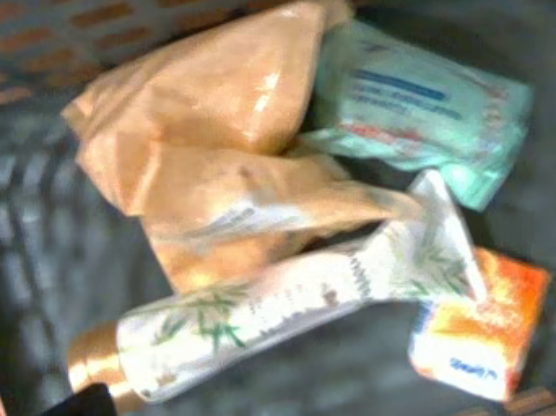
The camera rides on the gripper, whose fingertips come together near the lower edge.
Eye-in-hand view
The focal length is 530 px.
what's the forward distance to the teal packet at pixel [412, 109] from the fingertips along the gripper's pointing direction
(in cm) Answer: 20.3 centimetres.
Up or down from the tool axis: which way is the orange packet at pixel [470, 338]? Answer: Down.
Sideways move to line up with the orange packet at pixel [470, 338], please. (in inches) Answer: 2.5 inches right.
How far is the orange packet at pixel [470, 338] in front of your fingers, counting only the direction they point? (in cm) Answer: 15.9 centimetres.
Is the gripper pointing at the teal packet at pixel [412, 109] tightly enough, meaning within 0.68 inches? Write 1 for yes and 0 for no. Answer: 0
